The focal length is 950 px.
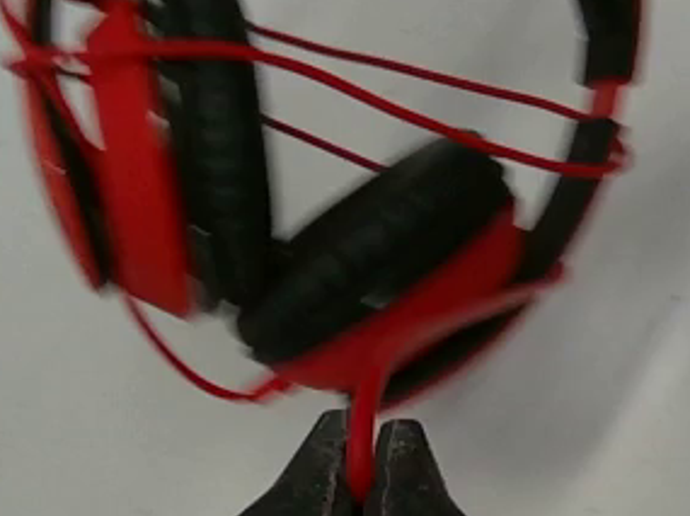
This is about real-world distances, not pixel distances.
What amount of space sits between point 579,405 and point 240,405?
0.15m

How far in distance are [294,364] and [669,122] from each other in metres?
0.21

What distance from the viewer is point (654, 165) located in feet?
1.26

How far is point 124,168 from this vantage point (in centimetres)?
25.0

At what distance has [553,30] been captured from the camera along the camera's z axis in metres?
0.42

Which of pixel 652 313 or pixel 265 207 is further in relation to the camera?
pixel 652 313

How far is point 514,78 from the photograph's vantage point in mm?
416

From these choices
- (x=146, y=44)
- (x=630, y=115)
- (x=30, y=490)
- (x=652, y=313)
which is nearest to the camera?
(x=146, y=44)

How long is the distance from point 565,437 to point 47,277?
10.21 inches

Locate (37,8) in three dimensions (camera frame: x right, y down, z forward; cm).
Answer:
(-8.1, -6.6, 26.3)

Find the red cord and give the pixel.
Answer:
(361,400)

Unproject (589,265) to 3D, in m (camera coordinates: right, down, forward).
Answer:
(0.099, 0.003, 0.380)

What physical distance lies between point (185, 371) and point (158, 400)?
21 millimetres

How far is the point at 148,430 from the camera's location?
1.400 ft

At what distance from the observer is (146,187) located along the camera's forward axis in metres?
0.25

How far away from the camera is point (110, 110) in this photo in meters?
0.25

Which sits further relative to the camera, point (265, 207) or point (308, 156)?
point (308, 156)

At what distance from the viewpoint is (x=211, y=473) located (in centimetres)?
41.0
